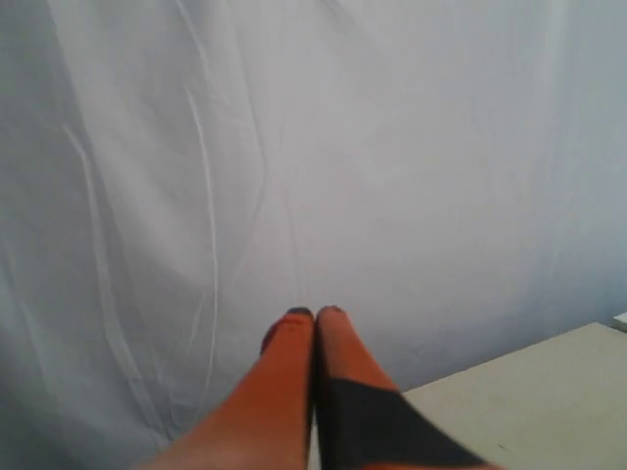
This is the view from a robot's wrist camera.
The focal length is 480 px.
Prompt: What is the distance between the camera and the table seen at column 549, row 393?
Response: 0.750 m

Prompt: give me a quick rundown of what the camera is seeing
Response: a pale grey, wrinkled sheet fills most of the view behind a light beige surface at the lower right. blurry orange and dark gripper parts poke up from the bottom in the middle. the visible part of the surface looks mostly bare, with just a bit of something at the far right edge.

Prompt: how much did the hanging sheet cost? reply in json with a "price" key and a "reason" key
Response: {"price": null, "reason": "can't tell the cost from a photo"}

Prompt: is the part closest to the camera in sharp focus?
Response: no, the orange and dark parts at the bottom look soft and blurry.

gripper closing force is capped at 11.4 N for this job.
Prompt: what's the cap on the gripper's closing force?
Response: 11.4 N

